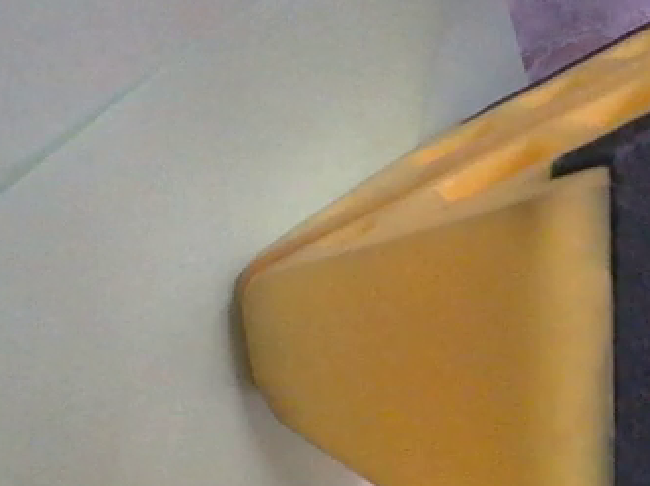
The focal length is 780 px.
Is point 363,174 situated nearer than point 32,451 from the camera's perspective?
No

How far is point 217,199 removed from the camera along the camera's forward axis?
0.079 meters

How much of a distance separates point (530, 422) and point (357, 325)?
0.68 inches

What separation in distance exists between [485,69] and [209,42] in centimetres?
4.5

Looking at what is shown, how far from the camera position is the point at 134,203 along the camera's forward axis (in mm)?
73

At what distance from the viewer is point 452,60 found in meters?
0.103

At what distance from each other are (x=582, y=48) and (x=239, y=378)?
0.263 ft

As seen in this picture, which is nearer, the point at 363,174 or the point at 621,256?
the point at 621,256

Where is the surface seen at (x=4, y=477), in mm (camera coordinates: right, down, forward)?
(-28, 20, 65)

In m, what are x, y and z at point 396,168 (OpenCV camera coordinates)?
(0.008, -0.009, 0.091)

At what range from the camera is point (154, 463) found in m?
0.075

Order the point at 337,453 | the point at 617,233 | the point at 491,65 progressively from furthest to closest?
1. the point at 491,65
2. the point at 337,453
3. the point at 617,233

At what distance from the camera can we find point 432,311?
0.060 m

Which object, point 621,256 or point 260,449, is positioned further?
point 260,449

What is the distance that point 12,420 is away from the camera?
0.066 meters

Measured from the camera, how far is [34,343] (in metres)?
0.067

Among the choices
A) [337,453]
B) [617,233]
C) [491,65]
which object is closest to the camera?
[617,233]

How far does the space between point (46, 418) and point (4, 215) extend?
0.060ft

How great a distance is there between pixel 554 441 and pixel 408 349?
14 millimetres

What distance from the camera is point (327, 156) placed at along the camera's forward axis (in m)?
0.089

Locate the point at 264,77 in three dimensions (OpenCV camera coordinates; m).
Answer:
(-0.006, -0.017, 0.082)

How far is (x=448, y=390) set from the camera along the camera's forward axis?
0.199 ft
